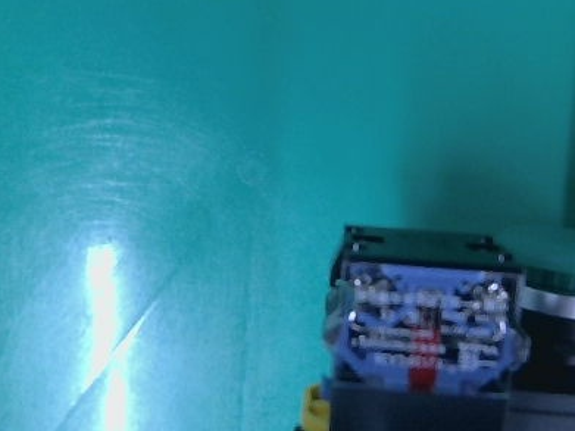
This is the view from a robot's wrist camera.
how far is it the spot at (x=153, y=234) to the spot at (x=159, y=40)
(Unit: cm) Round it. 6 centimetres.
From this vantage point, how far off is the spot at (x=61, y=205) in cm? Round it. 21 centimetres.
The spot at (x=511, y=193) and the spot at (x=396, y=430): which of them is farther from the lens? The spot at (x=511, y=193).
I want to know how far the spot at (x=159, y=40) is from the camera. (Unit: cm) Round it. 20 centimetres.
Between the spot at (x=511, y=193) and the spot at (x=233, y=111), what's the distance in cm? Round it. 9 centimetres.
